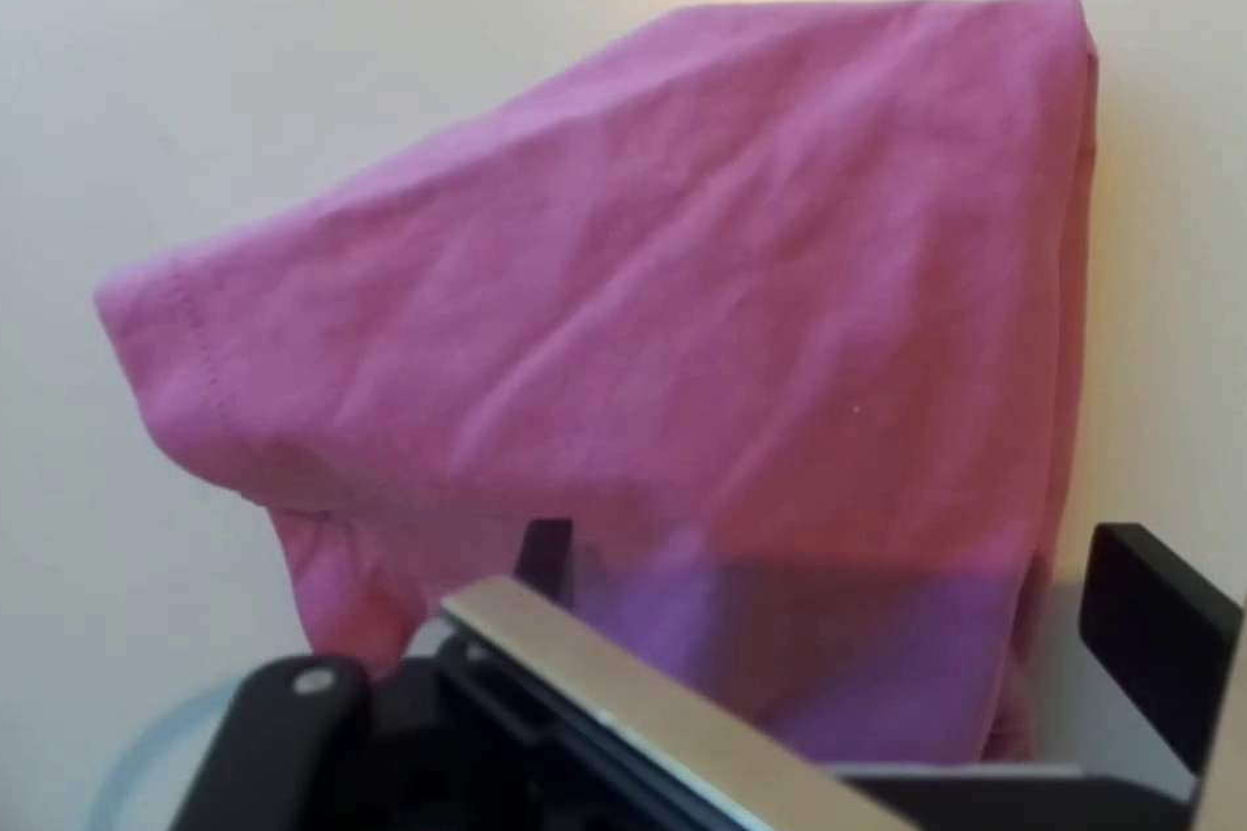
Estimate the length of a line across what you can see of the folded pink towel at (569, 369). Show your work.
True size ≈ 18.9 cm
Endpoints: (119, 359), (1080, 381)
Size in the image = sqrt((1080 - 119)^2 + (381 - 359)^2) = 961 px
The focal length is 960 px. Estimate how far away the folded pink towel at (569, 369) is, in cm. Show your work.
Depth = focal length * true size / size in the image = 960 * 18.9 / 961 = 18.9 cm
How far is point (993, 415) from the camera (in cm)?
17.9
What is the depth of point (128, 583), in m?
0.25
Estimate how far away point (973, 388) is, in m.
0.18
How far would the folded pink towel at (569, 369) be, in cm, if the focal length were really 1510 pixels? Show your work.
Depth = focal length * true size / size in the image = 1510 * 18.9 / 961 = 29.7 cm
